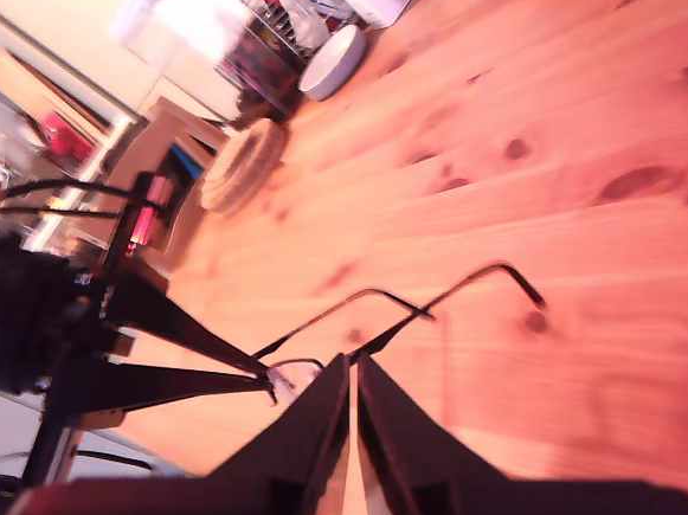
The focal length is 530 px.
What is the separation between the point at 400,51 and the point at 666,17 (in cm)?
37.9

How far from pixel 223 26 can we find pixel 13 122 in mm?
1913

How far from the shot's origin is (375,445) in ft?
0.32

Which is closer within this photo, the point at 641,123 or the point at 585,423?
the point at 585,423

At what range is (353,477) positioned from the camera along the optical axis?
0.34 metres

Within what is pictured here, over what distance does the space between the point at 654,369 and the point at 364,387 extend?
0.18 m

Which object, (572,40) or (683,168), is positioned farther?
(572,40)

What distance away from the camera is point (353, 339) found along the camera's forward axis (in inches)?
16.59

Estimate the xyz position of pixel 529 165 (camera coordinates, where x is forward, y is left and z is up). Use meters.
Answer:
(0.376, -0.130, 0.065)

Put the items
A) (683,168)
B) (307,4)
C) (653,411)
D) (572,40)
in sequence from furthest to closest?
(307,4) → (572,40) → (683,168) → (653,411)

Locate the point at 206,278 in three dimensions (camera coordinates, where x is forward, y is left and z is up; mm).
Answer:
(784, 201, -31)

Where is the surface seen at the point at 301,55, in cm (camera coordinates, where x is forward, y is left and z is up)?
(93.5, 7.4, 35.2)

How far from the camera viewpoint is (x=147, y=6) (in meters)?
0.93

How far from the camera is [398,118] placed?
0.58 meters

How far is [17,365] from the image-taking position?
224 millimetres

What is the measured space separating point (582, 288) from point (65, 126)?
2621mm

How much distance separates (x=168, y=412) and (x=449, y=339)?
0.41 m

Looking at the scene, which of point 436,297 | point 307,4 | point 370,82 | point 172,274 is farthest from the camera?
point 172,274

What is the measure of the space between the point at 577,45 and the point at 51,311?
40.0 cm

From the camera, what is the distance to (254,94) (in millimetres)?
953

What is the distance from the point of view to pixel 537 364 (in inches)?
11.16

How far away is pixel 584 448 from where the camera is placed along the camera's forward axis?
0.792ft

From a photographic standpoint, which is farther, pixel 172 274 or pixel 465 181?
pixel 172 274
